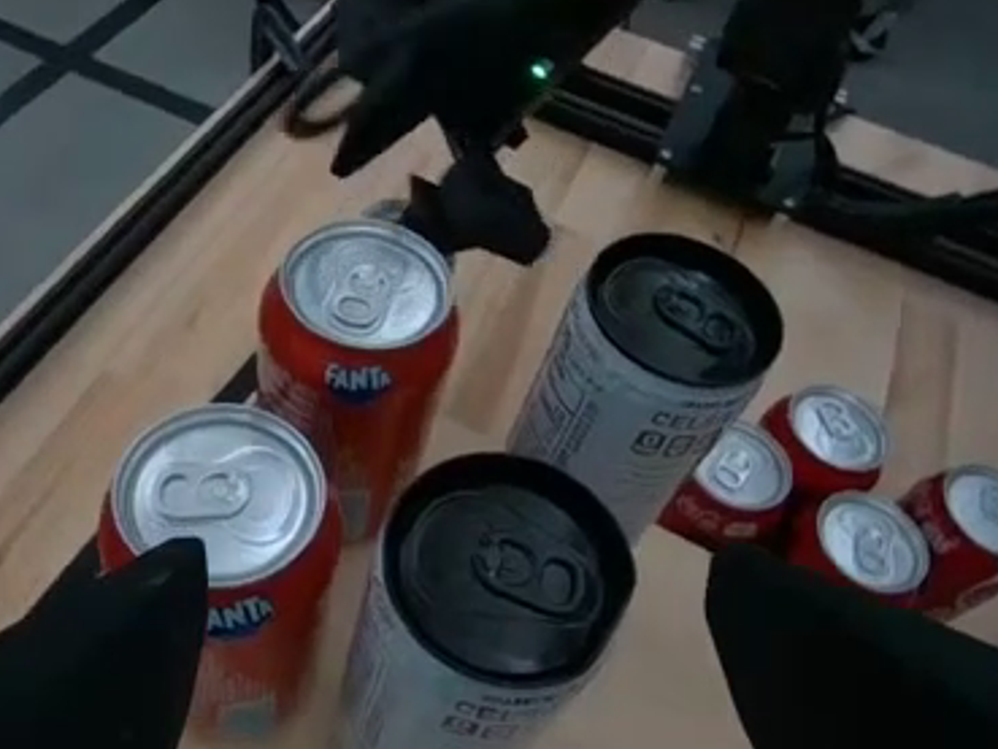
1. gripper-frame offset to the silver can @ <499, 596>?
Estimate: 1.3 cm to the right, 3.8 cm down and 6.2 cm forward.
2. How far across, left or right, is the red can @ <361, 325> from the jaws?
1.8 cm to the left, approximately.
3. How much does the wrist need to advance for the fingertips to be even with the red can @ <361, 325>?
Looks like 16.0 cm.
